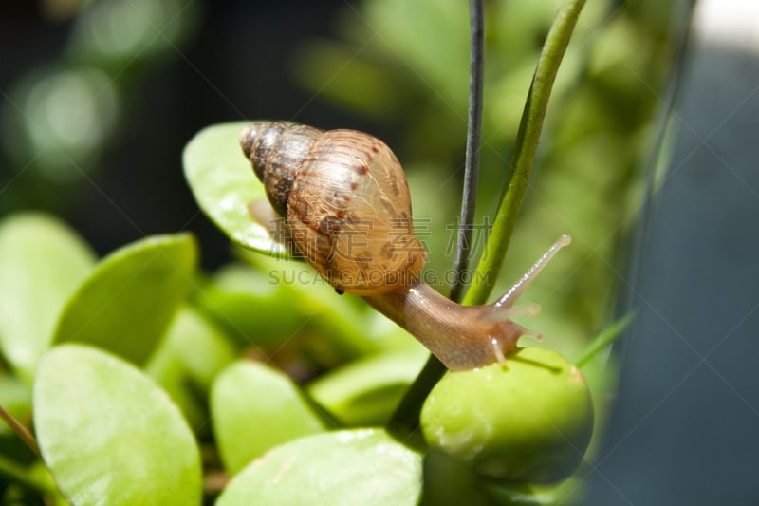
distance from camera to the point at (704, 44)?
Approximately 4.3 inches.

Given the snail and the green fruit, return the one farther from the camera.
The snail.

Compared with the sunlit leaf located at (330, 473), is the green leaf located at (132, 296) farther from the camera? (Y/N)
Y.

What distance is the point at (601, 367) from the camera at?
Approximately 5.3 inches.

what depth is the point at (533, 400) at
Approximately 4.6 inches.

